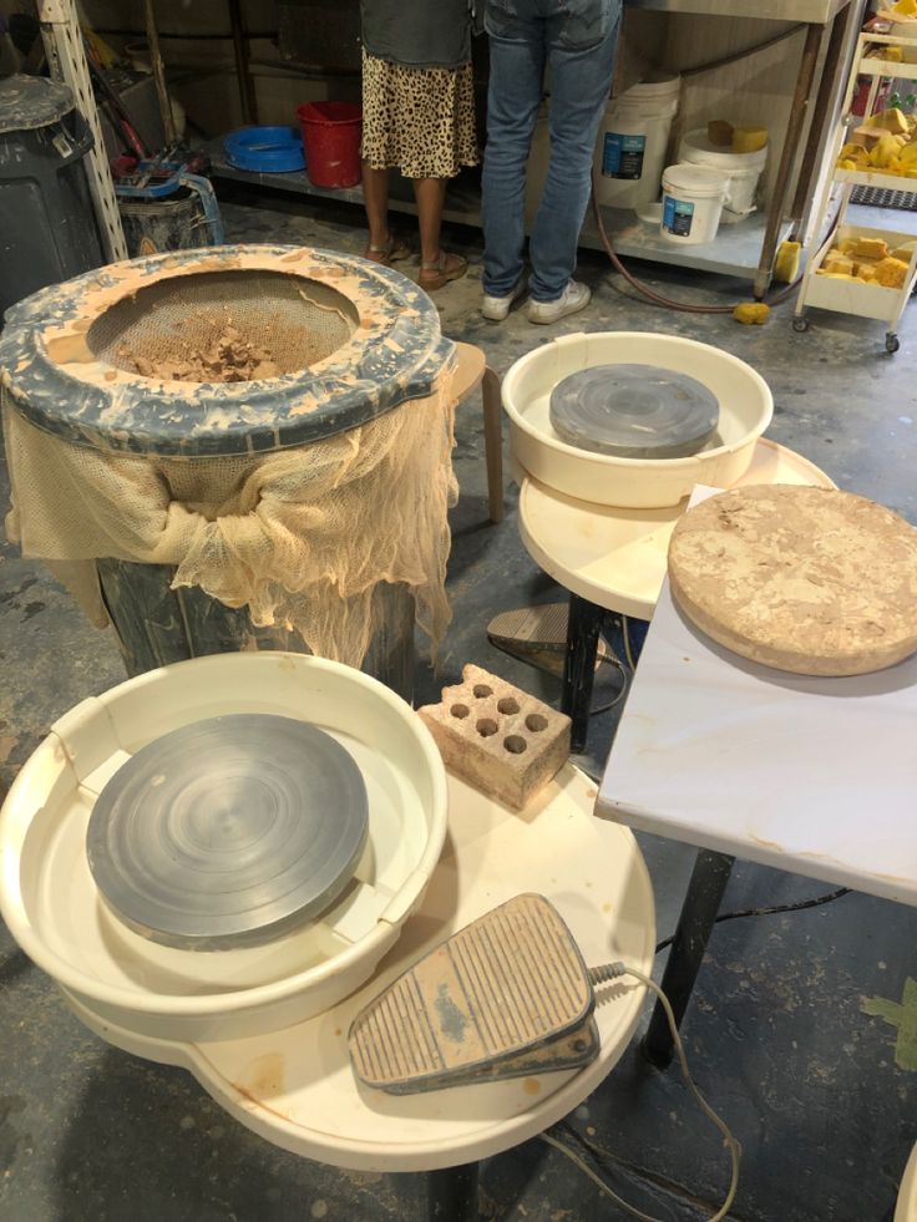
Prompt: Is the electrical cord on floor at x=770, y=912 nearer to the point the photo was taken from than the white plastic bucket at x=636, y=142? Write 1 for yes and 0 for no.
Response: 1

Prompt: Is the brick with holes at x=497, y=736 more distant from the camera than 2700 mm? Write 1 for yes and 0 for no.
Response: 0

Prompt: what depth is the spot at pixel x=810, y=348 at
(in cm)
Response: Approx. 309.6 cm

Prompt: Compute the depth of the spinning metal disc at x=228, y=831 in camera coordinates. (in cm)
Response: Approx. 131.4 cm

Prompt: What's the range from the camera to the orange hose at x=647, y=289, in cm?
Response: Approx. 333.0 cm

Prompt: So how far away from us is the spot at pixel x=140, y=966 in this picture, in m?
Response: Approx. 1.307 m

